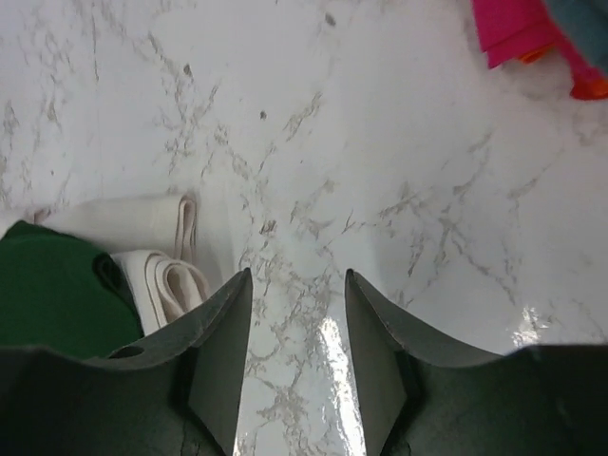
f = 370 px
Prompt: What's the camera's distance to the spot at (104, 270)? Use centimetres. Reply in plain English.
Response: The depth is 25.2 cm.

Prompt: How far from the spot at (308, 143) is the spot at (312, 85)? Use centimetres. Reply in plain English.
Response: They're about 4.2 cm apart.

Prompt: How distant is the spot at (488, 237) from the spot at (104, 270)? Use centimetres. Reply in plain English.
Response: Straight line: 24.2 cm.

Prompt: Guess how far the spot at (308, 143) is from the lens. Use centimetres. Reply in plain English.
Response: Roughly 25.0 cm.

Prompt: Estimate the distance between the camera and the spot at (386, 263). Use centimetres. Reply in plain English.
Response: About 21.5 cm.

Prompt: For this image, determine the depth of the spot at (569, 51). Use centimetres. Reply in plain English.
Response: It's about 14.7 cm away.

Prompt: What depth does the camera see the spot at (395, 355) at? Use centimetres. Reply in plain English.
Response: I'd estimate 7.4 cm.

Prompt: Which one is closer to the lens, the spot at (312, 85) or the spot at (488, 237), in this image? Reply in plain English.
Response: Pretty sure it's the spot at (488, 237).

